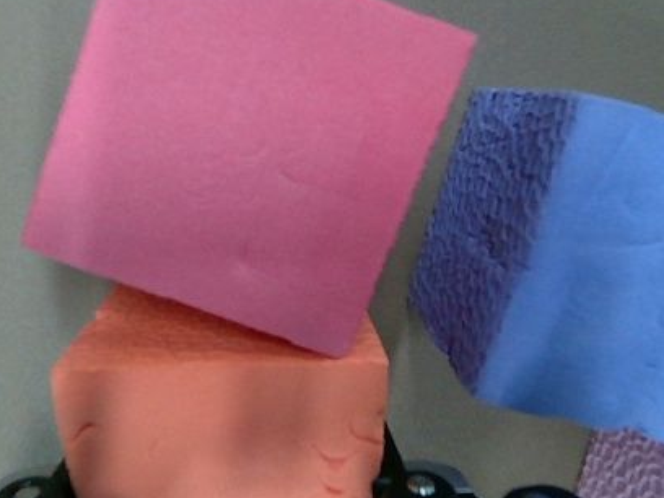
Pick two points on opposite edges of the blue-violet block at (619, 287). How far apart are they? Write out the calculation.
Real span ≈ 5.8 cm
Edges: (587, 426), (660, 114)
Span in pixels = √((660 - 587)² + (426 - 114)²) = 320 px
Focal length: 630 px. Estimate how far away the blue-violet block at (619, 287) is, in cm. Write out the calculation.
Distance from the camera = focal length · real span / span in pixels = 630 · 5.8 / 320 = 11.4 cm
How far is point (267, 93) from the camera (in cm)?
9.5
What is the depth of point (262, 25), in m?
0.094
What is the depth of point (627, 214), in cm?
10.9
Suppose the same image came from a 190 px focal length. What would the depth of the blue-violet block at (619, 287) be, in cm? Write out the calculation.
Distance from the camera = focal length · real span / span in pixels = 190 · 5.8 / 320 = 3.4 cm
